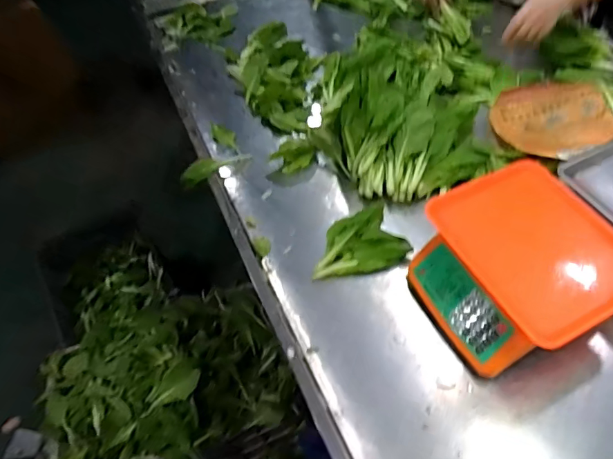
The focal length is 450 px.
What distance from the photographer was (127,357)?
4.149ft

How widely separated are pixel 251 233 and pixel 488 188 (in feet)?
1.44

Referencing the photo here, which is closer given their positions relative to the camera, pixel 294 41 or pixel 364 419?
pixel 364 419

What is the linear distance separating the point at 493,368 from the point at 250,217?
1.749 feet

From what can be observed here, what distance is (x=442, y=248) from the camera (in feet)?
2.34

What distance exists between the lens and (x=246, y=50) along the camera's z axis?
1320 millimetres

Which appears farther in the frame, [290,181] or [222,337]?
[222,337]

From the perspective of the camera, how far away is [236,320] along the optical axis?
136.4 centimetres

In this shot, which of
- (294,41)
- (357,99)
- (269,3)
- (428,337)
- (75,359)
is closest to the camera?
(428,337)

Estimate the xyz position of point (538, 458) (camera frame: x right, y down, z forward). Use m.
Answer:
(0.309, 0.308, 0.540)

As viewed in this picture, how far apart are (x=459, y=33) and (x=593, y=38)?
352 mm

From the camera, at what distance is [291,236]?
886mm

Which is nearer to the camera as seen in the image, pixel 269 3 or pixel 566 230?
pixel 566 230

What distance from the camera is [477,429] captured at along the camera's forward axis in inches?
23.08

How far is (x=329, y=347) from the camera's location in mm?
705

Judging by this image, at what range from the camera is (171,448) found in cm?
114.5

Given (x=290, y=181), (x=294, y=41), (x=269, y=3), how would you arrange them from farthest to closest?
(x=269, y=3), (x=294, y=41), (x=290, y=181)

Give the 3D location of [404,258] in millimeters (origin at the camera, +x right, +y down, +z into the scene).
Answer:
(176, 52, 785)

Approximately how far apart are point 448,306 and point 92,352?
109.0cm

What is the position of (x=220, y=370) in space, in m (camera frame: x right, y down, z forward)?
(-0.213, 0.371, 1.207)

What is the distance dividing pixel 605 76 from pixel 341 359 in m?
0.97

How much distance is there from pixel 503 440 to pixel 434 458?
101 millimetres

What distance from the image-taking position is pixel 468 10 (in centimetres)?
128.1
